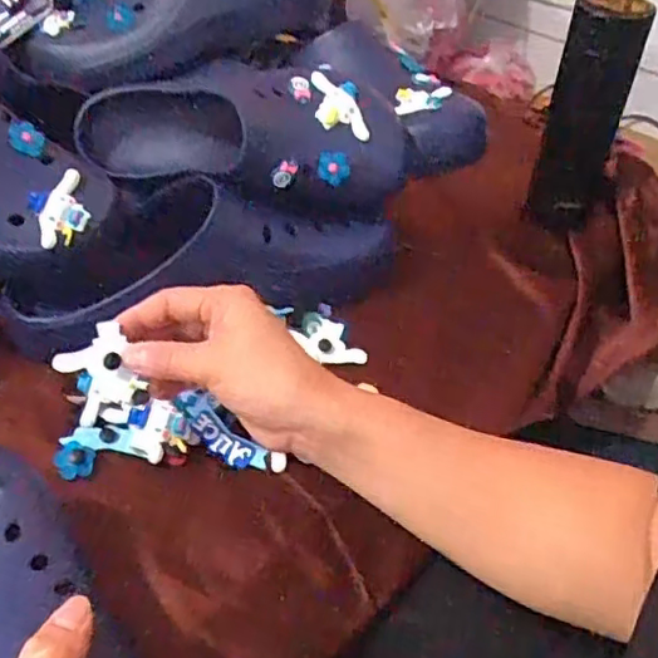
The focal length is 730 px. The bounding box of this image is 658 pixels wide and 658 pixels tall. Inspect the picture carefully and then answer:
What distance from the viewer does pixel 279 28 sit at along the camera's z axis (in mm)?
679

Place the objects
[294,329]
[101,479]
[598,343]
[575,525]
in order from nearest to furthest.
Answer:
1. [575,525]
2. [101,479]
3. [294,329]
4. [598,343]

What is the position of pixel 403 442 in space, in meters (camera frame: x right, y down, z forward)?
(0.041, 0.063, 0.407)

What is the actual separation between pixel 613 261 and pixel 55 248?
469 millimetres

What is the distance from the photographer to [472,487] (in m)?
0.409

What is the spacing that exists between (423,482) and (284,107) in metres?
0.296

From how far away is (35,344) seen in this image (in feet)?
1.715

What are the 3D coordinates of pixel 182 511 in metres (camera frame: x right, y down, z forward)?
(-0.093, 0.116, 0.463)

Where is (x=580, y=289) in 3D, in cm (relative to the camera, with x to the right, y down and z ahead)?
(22.4, -3.5, 65.2)

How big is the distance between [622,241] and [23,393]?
521 millimetres

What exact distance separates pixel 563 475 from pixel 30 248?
0.383 m

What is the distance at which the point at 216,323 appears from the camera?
416 mm

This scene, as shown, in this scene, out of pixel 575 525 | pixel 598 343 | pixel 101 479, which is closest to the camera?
pixel 575 525

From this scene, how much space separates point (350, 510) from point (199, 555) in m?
0.102

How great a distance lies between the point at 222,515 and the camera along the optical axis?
18.28 inches

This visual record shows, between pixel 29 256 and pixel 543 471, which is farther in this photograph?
pixel 29 256

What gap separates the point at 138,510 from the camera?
18.06 inches

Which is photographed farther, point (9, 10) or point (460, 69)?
point (460, 69)

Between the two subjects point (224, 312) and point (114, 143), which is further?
point (114, 143)

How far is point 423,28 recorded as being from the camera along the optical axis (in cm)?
139.8

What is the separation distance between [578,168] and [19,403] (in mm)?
537

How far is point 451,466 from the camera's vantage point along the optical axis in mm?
409

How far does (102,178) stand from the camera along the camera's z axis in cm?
52.6
